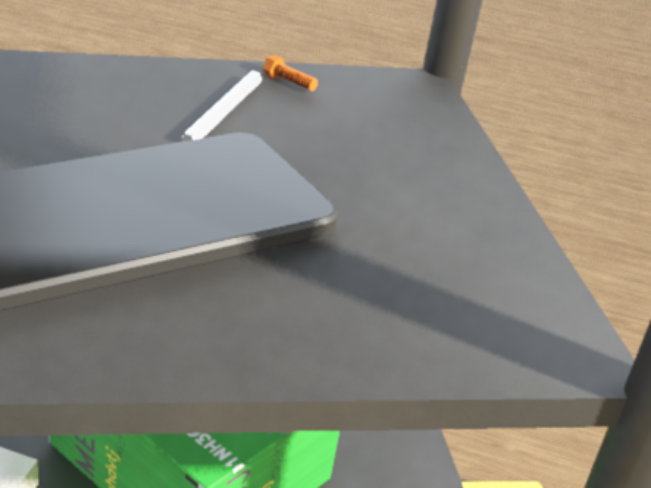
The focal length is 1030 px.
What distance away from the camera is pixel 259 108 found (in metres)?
0.459

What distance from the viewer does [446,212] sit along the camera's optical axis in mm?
404

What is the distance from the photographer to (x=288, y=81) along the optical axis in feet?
1.598

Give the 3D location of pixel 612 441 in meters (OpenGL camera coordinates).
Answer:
(0.091, -0.063, -0.333)

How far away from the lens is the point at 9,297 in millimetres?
312

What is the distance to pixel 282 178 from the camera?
39.2cm

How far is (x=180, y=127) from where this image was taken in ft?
1.423

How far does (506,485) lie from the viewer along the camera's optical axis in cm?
67.3

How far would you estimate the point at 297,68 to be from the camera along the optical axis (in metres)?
0.501

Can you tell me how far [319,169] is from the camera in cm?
41.9
